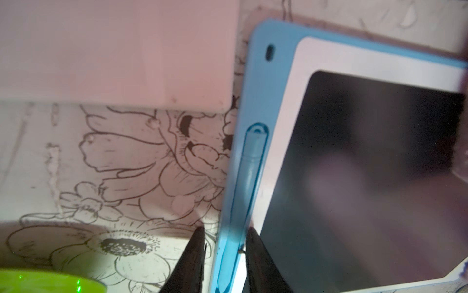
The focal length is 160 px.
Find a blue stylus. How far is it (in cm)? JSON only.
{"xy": [257, 131], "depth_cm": 7.0}
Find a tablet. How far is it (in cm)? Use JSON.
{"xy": [334, 97], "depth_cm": 6.7}
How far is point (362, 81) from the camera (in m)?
0.066
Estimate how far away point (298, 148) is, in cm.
7.6
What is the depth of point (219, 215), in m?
0.092
